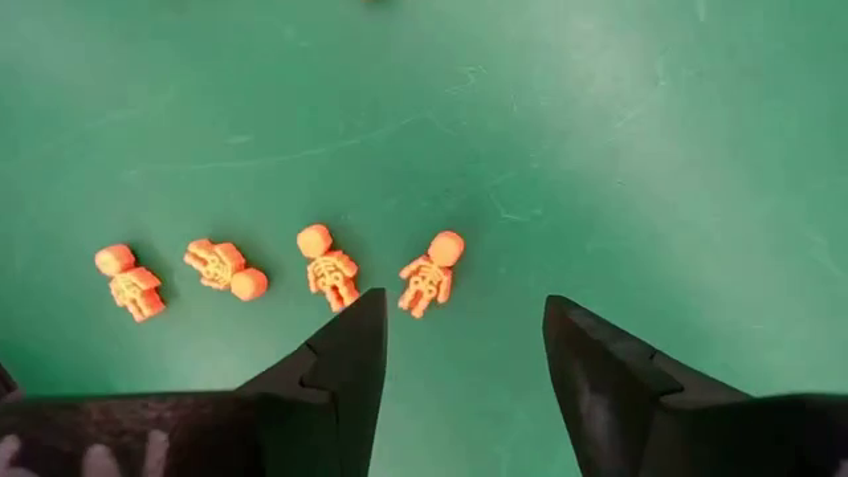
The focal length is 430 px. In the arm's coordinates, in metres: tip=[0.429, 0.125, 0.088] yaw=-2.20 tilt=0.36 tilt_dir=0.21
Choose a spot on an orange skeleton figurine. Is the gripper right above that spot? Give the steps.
Orange skeleton figurine: pixel (428, 273)
Spot straight below the gripper: (497, 266)
Gap right in the image: about -0.025 m
Gap up in the image: about -0.001 m
Image right, in the arm's axes = (cos(yaw), sin(yaw)) = (cos(-2.20), sin(-2.20)) = (-0.589, -0.808)
Image up, in the arm's axes = (-sin(yaw), cos(yaw)) = (0.808, -0.589)
Move = gap right * image right + gap up * image up = -0.025 * (-0.589, -0.808) + (-0.001) * (0.808, -0.589) = (0.014, 0.021) m
Target = tip + move = (0.429, 0.125) + (0.014, 0.021) = (0.443, 0.146) m
Length of the move = sqrt(0.014^2 + 0.021^2) = 0.025 m
Lined up (within 0.02 m)? 0.025 >= 0.02, so no
